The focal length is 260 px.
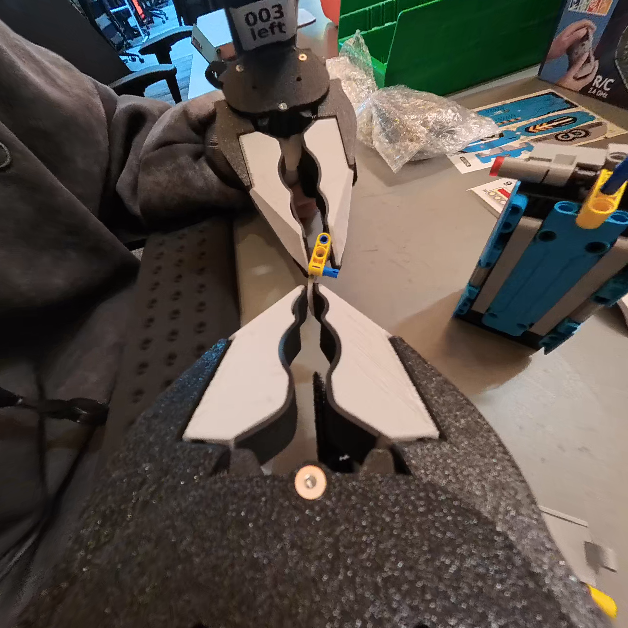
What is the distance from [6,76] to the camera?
0.20m

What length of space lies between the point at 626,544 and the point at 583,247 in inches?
5.51

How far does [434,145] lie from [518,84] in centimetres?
23.0

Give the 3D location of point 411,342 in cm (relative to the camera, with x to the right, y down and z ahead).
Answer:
(7.2, 2.1, 19.5)

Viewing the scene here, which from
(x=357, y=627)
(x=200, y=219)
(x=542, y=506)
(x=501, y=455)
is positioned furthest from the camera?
(x=200, y=219)

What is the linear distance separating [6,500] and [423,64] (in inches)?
22.55

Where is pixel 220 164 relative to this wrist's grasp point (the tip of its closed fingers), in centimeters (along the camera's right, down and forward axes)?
(-9.5, -13.8, 11.8)

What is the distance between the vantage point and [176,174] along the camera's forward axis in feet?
0.89

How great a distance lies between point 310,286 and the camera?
14.7 centimetres

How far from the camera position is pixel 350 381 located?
78 millimetres

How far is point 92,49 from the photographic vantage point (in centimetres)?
90.4

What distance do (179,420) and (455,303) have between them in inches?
8.00

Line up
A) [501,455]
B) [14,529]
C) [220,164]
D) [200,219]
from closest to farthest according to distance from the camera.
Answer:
[501,455]
[14,529]
[220,164]
[200,219]

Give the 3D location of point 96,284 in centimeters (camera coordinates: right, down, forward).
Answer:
(-21.3, -2.9, 25.8)

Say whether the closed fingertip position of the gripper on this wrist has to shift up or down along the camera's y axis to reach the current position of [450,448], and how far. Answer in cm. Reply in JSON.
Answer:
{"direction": "down", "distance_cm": 4.6}

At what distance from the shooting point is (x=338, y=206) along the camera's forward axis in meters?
0.16

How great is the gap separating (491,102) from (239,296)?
1.381 ft

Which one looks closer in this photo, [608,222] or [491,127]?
[608,222]

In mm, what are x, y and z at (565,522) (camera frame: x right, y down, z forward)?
(123, 103, 129)

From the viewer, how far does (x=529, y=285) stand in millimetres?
135

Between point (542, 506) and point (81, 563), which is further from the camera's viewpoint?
point (542, 506)

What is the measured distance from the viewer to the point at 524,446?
0.491ft

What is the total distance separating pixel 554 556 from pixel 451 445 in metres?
0.02

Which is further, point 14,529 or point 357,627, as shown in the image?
point 14,529

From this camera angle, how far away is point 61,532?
167 mm

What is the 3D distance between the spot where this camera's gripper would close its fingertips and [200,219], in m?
0.21

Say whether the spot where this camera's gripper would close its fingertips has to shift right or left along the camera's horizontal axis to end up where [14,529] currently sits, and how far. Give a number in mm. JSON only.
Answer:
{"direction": "left", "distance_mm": 177}
